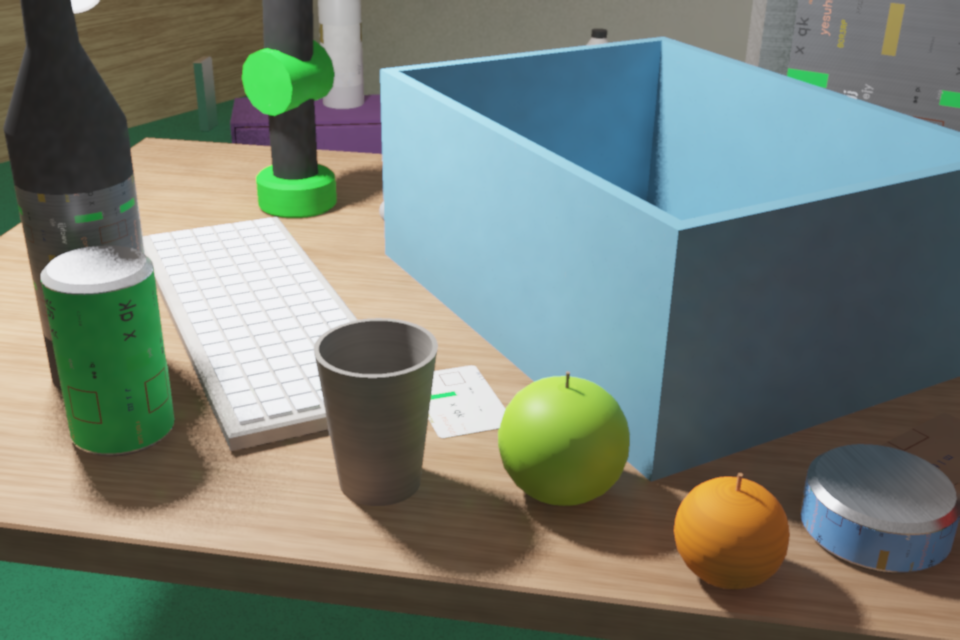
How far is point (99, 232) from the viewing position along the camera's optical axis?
2.301ft

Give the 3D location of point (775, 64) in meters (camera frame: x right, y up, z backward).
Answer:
(0.490, 0.424, -1.774)

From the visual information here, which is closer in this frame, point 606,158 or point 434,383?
point 434,383

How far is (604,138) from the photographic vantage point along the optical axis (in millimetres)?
1036

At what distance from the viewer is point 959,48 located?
842 mm

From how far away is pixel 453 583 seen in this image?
1.925 feet

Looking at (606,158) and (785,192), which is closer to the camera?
(785,192)

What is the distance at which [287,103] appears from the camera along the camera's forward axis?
998mm

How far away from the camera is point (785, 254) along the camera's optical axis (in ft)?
2.117

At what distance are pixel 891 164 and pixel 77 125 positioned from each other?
58.4cm

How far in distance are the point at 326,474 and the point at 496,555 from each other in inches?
5.13

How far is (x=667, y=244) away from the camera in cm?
60.5

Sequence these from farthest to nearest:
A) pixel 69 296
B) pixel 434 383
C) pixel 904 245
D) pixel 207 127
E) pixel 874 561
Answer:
pixel 207 127
pixel 434 383
pixel 904 245
pixel 69 296
pixel 874 561

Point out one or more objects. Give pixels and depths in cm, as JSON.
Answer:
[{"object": "card", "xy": [463, 403], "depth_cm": 74.9}]

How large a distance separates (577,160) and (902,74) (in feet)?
0.986

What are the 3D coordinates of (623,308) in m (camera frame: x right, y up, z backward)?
(0.088, 0.007, -0.657)

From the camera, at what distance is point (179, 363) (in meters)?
0.794

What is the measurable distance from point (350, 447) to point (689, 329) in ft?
0.691
